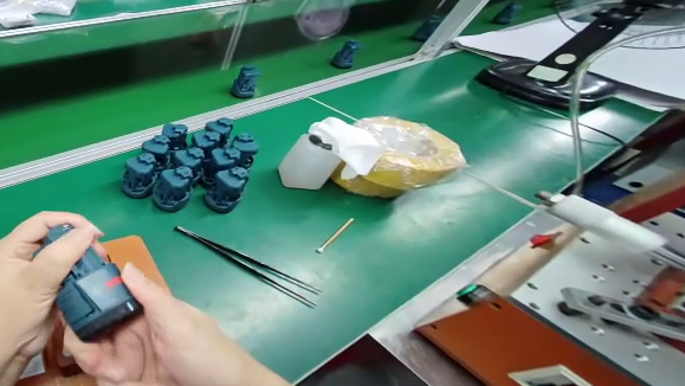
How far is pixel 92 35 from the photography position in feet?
3.30

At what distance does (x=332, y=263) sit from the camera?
21.74 inches

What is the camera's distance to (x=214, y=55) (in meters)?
1.96

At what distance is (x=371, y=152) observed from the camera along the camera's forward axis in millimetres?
532

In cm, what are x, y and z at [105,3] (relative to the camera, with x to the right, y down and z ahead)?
(-69.3, -85.9, 102.1)

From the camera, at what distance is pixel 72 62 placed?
1038 mm

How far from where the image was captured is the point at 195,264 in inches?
17.75

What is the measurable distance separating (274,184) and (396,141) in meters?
0.17

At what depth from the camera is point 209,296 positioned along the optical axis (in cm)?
43.4

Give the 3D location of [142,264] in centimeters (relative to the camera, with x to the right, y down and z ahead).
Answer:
(-19.8, 11.7, 41.0)

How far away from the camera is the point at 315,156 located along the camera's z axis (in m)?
0.57

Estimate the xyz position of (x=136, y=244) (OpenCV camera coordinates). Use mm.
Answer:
(-213, 94, 424)

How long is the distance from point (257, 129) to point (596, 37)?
710 millimetres

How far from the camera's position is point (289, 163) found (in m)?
0.59
